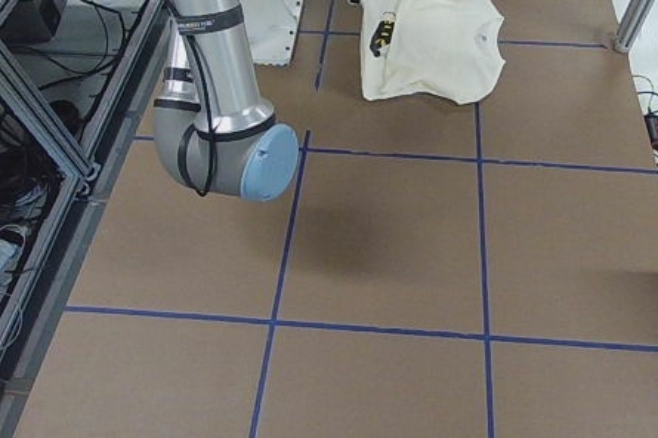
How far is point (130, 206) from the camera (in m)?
1.16
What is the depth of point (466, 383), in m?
0.96
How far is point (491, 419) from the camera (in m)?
0.93
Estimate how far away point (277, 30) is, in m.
1.46
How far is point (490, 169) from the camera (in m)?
1.23
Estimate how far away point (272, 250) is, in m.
1.11
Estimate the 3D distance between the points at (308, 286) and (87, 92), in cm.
175.5
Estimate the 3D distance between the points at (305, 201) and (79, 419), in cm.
55.7
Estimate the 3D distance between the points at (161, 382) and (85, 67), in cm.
192.5
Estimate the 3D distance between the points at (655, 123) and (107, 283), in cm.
131.5
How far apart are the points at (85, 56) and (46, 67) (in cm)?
16.9
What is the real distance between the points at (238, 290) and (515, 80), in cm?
83.9
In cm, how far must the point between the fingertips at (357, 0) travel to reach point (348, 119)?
30.0
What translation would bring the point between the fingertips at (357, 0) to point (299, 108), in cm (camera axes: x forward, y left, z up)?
21.7, 14.8, -19.5
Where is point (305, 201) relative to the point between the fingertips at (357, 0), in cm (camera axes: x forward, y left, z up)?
6.8, 11.4, -41.2
